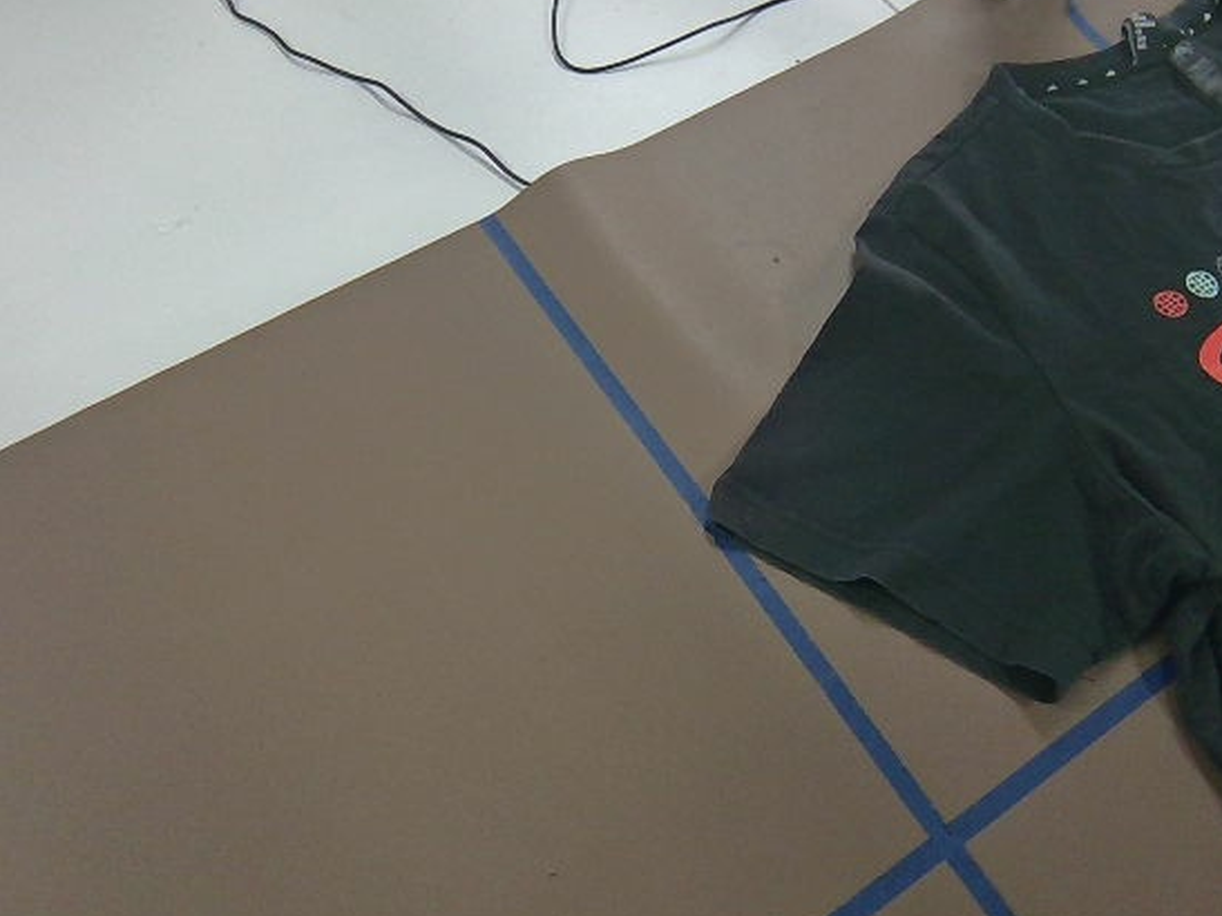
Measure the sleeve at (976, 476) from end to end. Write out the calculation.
Actual size: about 18.4 cm
Edge pixels: (790, 380), (1133, 557)
Size in pixels = sqrt((1133 - 790)^2 + (557 - 380)^2) = 386 px
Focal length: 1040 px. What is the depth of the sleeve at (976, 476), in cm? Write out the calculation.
Distance = focal length * actual size / size in pixels = 1040 * 18.4 / 386 = 49.6 cm
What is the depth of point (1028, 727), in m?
0.456
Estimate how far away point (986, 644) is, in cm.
47.0
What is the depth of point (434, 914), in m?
0.419
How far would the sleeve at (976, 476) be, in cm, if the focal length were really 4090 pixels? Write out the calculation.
Distance = focal length * actual size / size in pixels = 4090 * 18.4 / 386 = 195.0 cm
